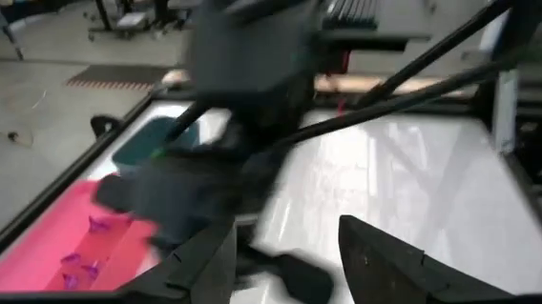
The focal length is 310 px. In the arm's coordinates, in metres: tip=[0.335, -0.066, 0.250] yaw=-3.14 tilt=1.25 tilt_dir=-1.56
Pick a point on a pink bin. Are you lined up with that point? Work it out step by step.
Pink bin: at (58, 252)
Where the gripper would land if lowered vertically: below the image
Offset right in the image ≈ -0.284 m
Offset up in the image ≈ 0.177 m
Image right, in the arm's axes = (cos(yaw), sin(yaw)) = (cos(-3.14), sin(-3.14)) = (-1.000, -0.002)
Image up, in the arm's axes = (-sin(yaw), cos(yaw)) = (0.002, -1.000)
Move = offset right × image right + offset up × image up = -0.284 × (-1.000, -0.002) + 0.177 × (0.002, -1.000) = (0.284, -0.176) m
Target = tip + move = (0.335, -0.066) + (0.284, -0.176) = (0.619, -0.242) m
Length of the move = √(0.284² + (-0.176)²) = 0.334 m
Lined up (within 0.02 m)? 0.334 ≥ 0.02, so no
